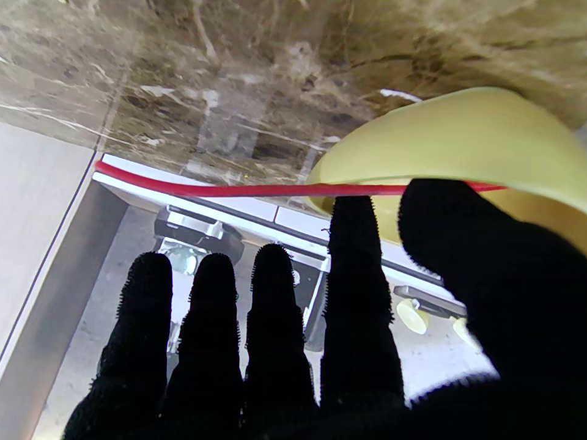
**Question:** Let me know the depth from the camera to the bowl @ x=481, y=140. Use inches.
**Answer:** 3.4 inches

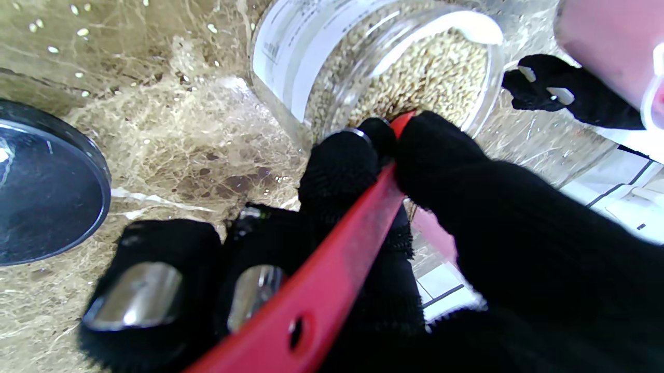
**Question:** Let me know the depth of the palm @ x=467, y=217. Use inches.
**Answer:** 2.6 inches

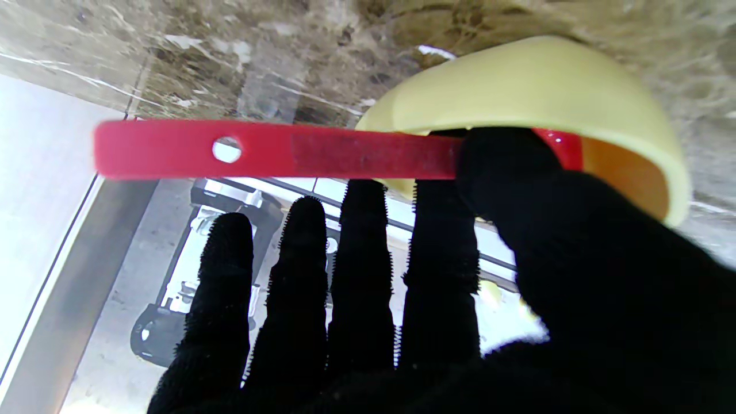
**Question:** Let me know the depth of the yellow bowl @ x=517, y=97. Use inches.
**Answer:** 3.0 inches

